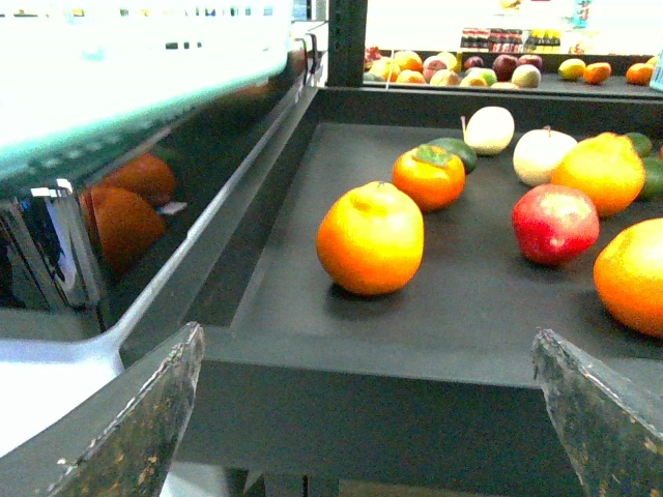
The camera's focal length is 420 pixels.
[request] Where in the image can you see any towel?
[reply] No towel in this image.
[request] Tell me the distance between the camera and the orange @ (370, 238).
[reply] 31.2 cm.
